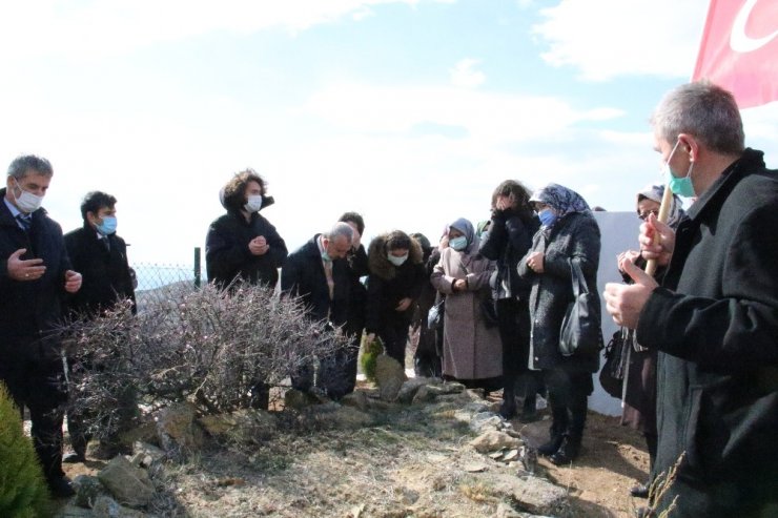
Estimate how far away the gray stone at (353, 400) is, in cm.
520.7
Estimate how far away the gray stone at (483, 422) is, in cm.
487.9
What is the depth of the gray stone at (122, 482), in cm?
339.3
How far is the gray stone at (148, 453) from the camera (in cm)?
381.9
